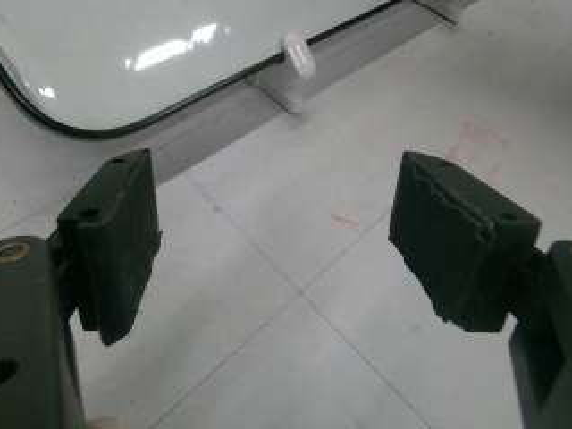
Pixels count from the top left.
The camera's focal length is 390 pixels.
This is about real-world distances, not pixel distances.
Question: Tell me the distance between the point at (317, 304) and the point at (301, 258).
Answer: roughly 21 millimeters

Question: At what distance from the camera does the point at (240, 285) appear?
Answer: roughly 150 millimeters

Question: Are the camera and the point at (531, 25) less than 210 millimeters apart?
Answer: no

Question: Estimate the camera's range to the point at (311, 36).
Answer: roughly 194 millimeters

